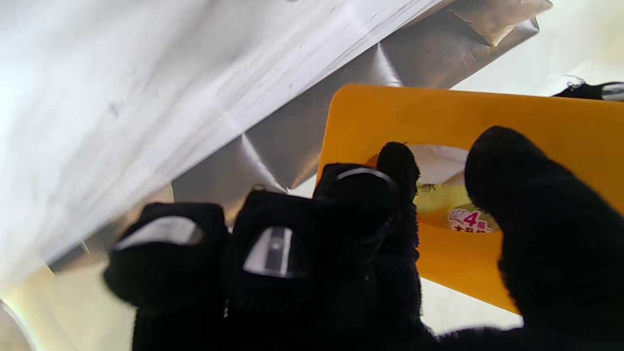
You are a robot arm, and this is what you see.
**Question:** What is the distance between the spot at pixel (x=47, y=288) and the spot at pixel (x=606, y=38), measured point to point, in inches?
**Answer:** Roughly 60.8 in

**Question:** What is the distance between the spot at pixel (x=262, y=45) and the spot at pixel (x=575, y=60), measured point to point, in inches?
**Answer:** Roughly 35.0 in

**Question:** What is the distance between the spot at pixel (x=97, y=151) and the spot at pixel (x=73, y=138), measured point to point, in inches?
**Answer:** Roughly 2.0 in

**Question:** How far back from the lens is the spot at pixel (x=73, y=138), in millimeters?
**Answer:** Roughly 229 mm

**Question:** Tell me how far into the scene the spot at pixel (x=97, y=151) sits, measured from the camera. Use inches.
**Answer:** Roughly 10.9 in

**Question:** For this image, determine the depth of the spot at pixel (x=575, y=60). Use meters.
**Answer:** Roughly 0.702 m

